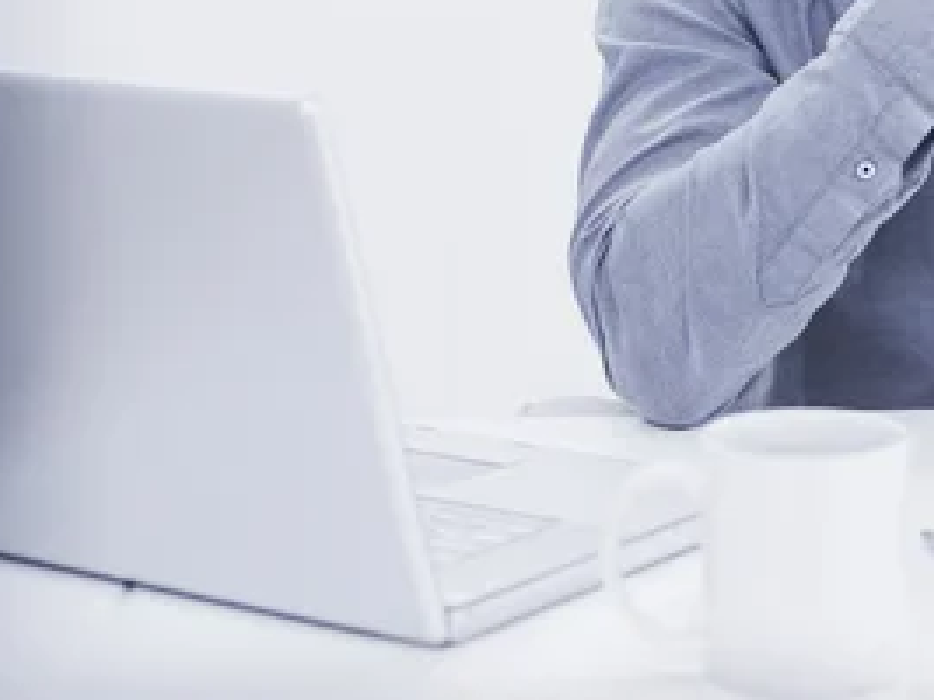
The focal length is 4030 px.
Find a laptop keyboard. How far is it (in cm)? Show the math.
Pixel: (470, 530)
Edge pixels: (428, 530), (550, 523)
Apparent span = sqrt((550 - 428)^2 + (530 - 523)^2) = 122 px
True span ≈ 6.3 cm
Depth = focal length * true span / apparent span = 4030 * 6.3 / 122 = 208.1 cm
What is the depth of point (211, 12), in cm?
360.8
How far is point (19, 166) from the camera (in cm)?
194.7
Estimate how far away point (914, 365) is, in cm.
265.4
